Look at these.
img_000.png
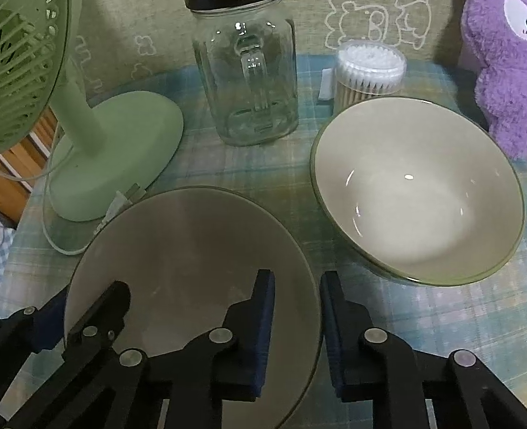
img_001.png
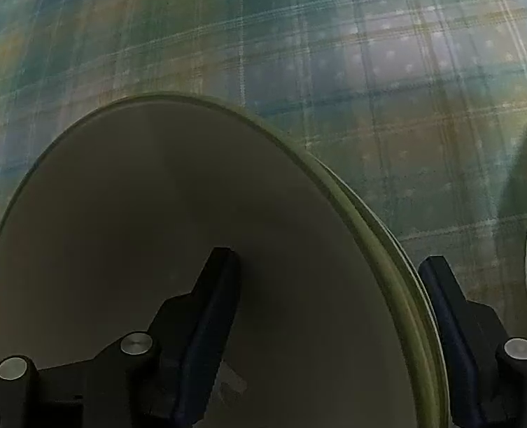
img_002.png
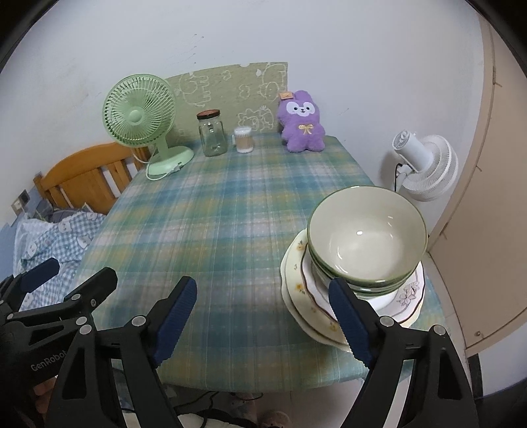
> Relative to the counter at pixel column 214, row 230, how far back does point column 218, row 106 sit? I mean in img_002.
The range offset of point column 218, row 106 beyond the counter at pixel column 214, row 230 is 23.9 cm.
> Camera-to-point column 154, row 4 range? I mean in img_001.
The scene depth at point column 154, row 4 is 24.3 cm.
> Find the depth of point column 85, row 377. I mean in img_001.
Point column 85, row 377 is at a depth of 8.1 cm.
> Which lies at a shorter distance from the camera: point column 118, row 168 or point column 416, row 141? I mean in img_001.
Of point column 118, row 168 and point column 416, row 141, the lower depth value goes to point column 118, row 168.
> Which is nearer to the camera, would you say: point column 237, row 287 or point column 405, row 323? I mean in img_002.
Comparing point column 237, row 287 and point column 405, row 323, the smaller distance from the camera belongs to point column 405, row 323.
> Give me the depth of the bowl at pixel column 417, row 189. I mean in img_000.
The z-distance from the camera to the bowl at pixel column 417, row 189 is 17.8 cm.
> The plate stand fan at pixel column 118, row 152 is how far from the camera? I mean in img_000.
Looking through the camera, the plate stand fan at pixel column 118, row 152 is about 24.7 cm away.
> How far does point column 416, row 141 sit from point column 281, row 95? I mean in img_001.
The real-world distance between point column 281, row 95 and point column 416, row 141 is approximately 6.7 cm.
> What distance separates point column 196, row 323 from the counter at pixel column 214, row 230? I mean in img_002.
Point column 196, row 323 and the counter at pixel column 214, row 230 are 17.7 cm apart.
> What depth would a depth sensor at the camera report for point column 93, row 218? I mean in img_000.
The camera sees point column 93, row 218 at a depth of 23.3 cm.
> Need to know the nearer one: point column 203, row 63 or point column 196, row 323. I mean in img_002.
Between point column 203, row 63 and point column 196, row 323, the one that comes first in depth is point column 196, row 323.
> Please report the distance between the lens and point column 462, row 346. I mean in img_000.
The distance between the lens and point column 462, row 346 is 14.2 cm.
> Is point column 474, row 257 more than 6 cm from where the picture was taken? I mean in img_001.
yep
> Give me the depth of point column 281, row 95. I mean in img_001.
The distance between the lens and point column 281, row 95 is 20.0 cm.
